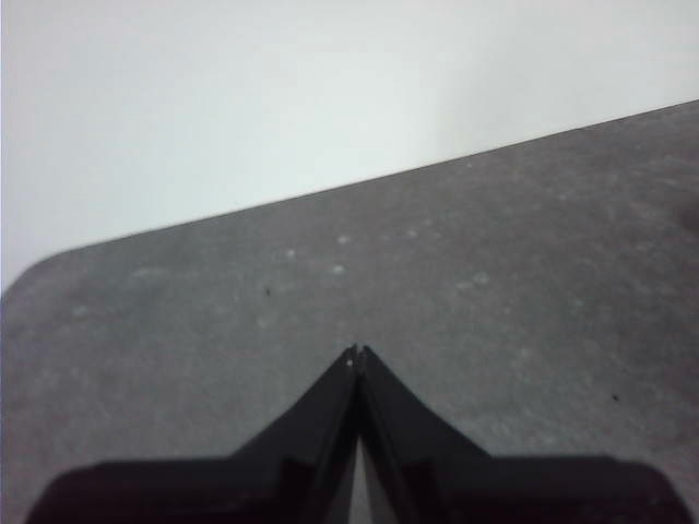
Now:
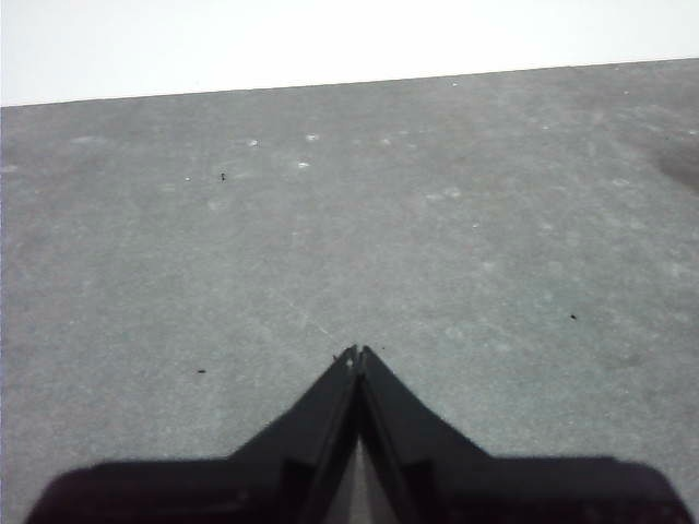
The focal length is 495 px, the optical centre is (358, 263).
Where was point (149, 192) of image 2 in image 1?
[204, 317]
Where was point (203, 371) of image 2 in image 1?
hidden
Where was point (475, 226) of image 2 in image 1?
[507, 311]
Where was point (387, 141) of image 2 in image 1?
[413, 233]
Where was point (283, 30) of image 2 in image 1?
[306, 144]
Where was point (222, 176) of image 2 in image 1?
[267, 291]
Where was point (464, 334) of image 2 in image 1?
[510, 429]
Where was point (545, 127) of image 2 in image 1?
[562, 196]
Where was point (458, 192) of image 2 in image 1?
[486, 277]
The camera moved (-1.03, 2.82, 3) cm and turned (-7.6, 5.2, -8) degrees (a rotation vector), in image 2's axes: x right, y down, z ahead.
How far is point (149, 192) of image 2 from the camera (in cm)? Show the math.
In image 1: (204, 317)
Lens distortion: small
Corrected for the turn = (204, 317) rotated by (7.6, -5.2, 8) degrees = (152, 226)
Parallax in y = 226 - 192 = 34 px
Pixels from centre = 226 - 263 = -37 px
Depth = (focal length * move down - pixels from centre * move ahead) / parallax = (495 * 2.82 - (-37) * 3) / 34 = (1395.9 - (-111)) / 34 = 1506.9 / 34 = 44.3 cm
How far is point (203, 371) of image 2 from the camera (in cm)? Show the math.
In image 1: hidden, so can't triangulate
Depth by eye ≈ 27.0 cm
